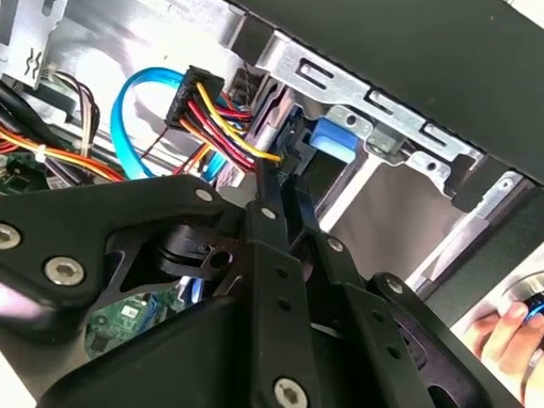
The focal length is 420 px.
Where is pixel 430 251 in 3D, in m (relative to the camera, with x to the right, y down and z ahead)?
(0.062, 0.019, 0.170)

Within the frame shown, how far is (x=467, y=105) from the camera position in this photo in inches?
5.22

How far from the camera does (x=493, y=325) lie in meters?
0.389

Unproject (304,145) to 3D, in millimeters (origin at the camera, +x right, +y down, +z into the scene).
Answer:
(12, -22, 159)

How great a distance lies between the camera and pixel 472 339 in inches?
15.71

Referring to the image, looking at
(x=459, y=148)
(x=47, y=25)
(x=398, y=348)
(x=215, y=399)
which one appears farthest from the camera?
(x=47, y=25)

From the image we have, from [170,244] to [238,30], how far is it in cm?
6.6

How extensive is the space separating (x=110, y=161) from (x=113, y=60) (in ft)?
0.245

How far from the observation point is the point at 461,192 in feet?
0.504

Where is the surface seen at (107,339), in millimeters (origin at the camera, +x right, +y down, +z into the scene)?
(-158, 130, 392)

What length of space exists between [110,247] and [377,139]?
106mm

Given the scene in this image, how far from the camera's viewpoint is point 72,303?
6.6 cm

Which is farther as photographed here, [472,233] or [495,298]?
[495,298]

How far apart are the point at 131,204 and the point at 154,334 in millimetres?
34

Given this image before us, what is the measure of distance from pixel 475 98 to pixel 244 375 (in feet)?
0.359

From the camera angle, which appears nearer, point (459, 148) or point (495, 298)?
point (459, 148)

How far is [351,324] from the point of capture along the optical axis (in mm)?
93

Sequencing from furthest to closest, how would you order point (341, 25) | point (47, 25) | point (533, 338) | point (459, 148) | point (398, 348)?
point (533, 338) > point (47, 25) > point (459, 148) > point (341, 25) > point (398, 348)

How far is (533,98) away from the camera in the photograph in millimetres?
132

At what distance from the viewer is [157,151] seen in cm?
32.0

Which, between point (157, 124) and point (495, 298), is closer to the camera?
point (157, 124)

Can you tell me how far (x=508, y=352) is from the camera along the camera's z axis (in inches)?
14.38

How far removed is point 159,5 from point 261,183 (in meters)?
0.063
